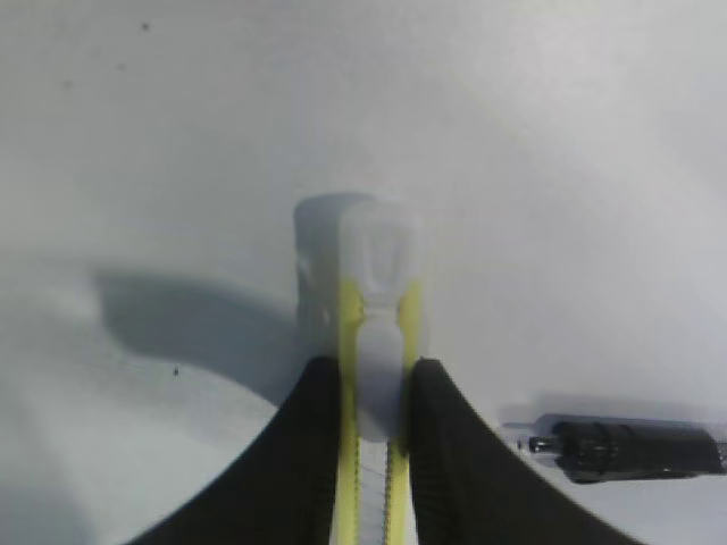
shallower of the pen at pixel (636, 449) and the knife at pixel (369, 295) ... The knife
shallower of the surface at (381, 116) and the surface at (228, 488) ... The surface at (228, 488)
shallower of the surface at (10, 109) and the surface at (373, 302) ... The surface at (10, 109)
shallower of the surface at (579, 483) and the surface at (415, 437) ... The surface at (415, 437)
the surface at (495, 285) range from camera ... 12 cm
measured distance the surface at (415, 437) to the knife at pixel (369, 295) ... 3 cm
